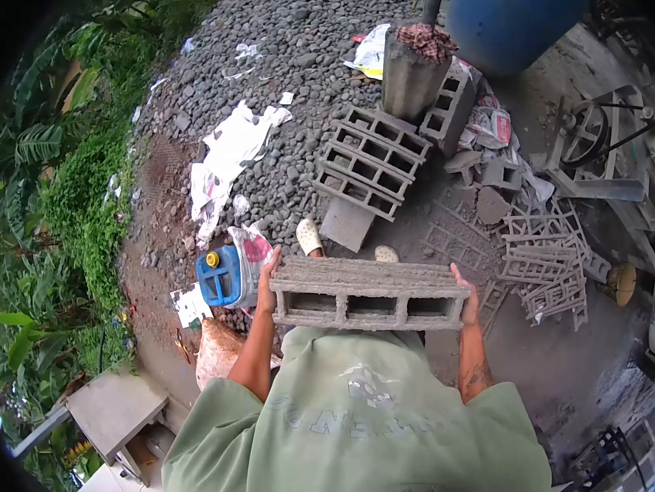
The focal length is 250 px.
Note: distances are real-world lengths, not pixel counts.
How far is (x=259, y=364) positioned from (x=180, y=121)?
1.983m

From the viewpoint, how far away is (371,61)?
1.116 metres

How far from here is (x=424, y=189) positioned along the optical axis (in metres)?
1.113

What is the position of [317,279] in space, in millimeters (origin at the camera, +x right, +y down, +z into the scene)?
(-19, 62, 461)

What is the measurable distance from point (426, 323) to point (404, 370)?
0.118m

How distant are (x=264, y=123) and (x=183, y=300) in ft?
4.549

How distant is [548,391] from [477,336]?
65.90 inches

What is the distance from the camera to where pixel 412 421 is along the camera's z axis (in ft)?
0.684

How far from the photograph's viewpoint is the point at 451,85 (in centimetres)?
86.5

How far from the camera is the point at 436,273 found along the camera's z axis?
53.2 centimetres

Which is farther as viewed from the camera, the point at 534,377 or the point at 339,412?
the point at 534,377

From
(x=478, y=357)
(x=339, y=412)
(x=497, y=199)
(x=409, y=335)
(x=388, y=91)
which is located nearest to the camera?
(x=339, y=412)

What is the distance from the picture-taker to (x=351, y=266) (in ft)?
1.785

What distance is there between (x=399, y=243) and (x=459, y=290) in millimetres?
810

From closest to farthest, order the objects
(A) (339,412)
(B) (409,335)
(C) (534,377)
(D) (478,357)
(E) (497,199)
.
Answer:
(A) (339,412)
(D) (478,357)
(B) (409,335)
(E) (497,199)
(C) (534,377)

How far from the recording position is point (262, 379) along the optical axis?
396mm

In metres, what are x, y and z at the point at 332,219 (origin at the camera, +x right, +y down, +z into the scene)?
(0.021, -0.121, 1.148)

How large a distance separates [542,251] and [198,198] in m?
1.941

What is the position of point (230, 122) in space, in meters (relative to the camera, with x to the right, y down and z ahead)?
(-0.643, -0.807, 1.413)

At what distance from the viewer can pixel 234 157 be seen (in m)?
1.395

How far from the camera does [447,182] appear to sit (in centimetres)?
108.8

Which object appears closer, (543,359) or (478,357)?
(478,357)

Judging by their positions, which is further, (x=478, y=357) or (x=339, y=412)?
(x=478, y=357)
